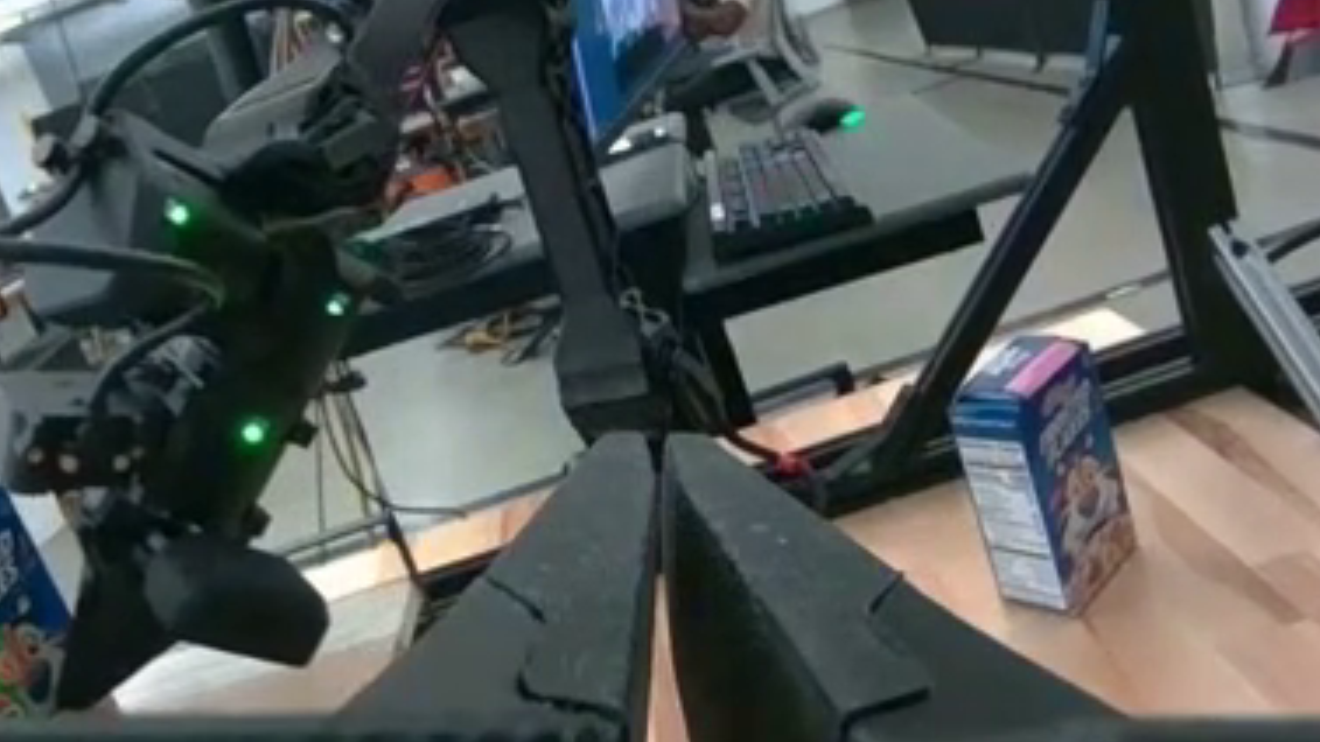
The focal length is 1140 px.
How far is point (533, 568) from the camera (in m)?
0.077
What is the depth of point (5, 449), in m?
0.409
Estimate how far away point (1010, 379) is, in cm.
55.9
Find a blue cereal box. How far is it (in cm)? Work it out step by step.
Pixel: (1038, 449)
Endpoints: (1009, 339), (1077, 611)
Span in pixels = sqrt((1077 - 1009)**2 + (611 - 339)**2) = 280 px
Actual span ~ 14.0 cm
Distance from the camera = focal length * actual span / span in pixels = 1140 * 14.0 / 280 = 57.0 cm
